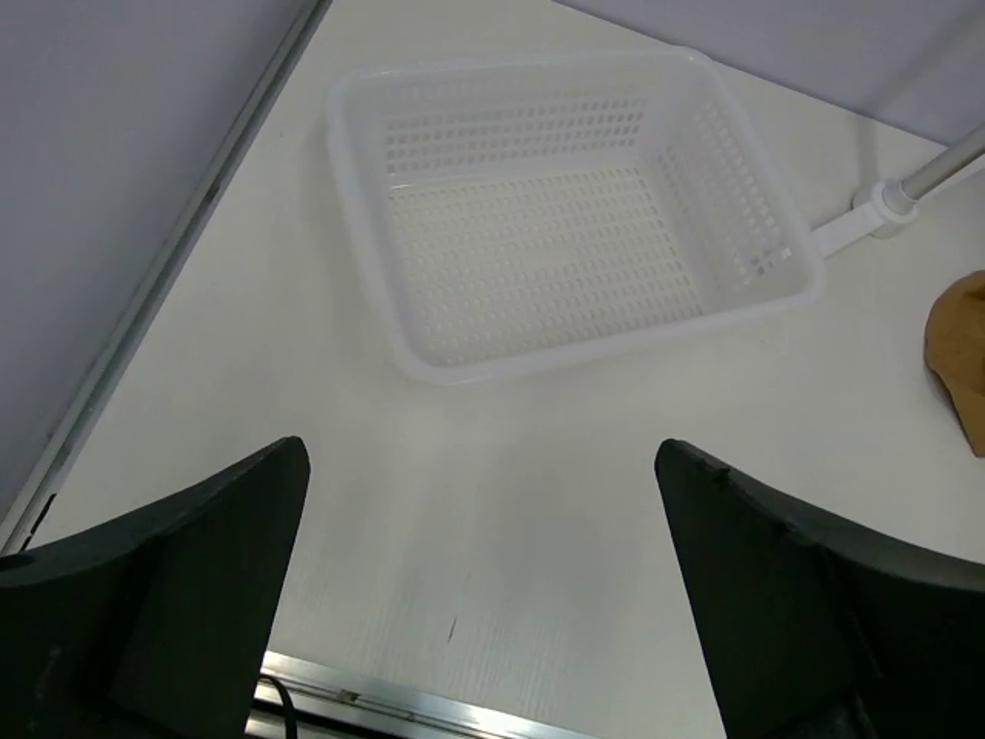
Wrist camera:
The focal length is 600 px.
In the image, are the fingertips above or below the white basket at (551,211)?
below
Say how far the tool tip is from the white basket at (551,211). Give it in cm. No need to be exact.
45
